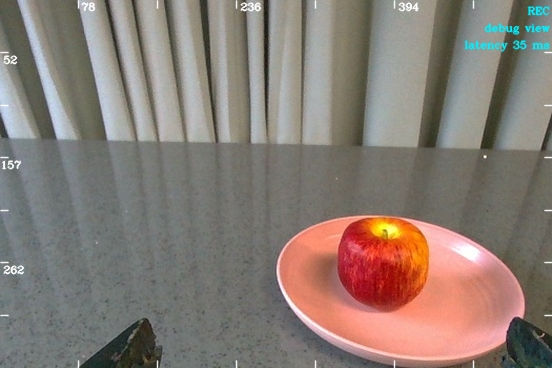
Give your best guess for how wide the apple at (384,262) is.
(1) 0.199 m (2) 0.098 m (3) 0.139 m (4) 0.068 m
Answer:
4
